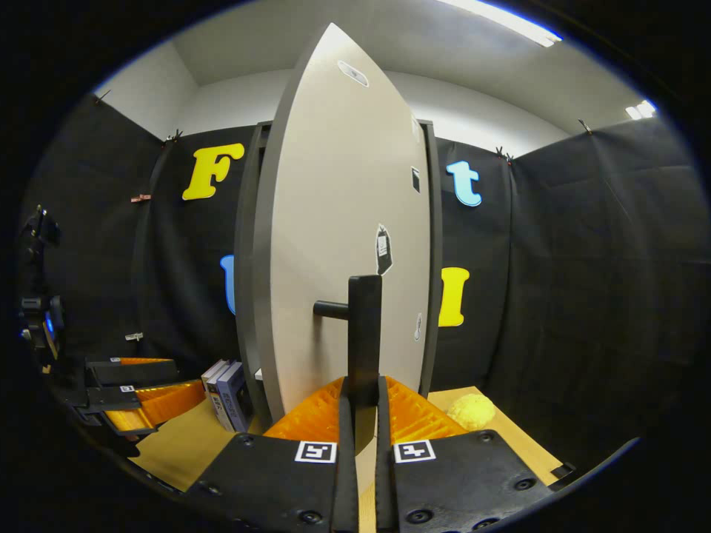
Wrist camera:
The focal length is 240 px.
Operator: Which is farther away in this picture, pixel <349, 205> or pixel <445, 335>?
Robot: Pixel <445, 335>.
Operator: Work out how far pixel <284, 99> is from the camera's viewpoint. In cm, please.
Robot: 10.7 cm.
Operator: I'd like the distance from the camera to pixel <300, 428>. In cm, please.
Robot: 7.4 cm.
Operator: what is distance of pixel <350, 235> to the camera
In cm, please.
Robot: 16.3 cm.
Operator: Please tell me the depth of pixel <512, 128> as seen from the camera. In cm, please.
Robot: 98.5 cm.
